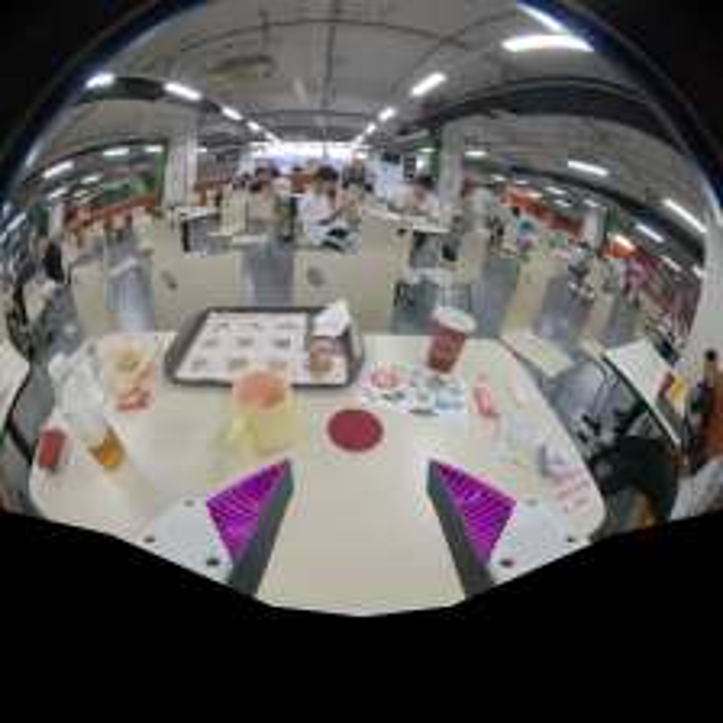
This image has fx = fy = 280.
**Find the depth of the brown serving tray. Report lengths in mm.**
598

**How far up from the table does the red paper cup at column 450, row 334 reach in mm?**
120

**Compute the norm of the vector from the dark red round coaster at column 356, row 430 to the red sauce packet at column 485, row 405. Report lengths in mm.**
275

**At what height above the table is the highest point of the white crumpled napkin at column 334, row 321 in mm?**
40

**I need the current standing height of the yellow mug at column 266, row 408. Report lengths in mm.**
87

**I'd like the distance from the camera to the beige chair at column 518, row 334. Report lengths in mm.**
1526

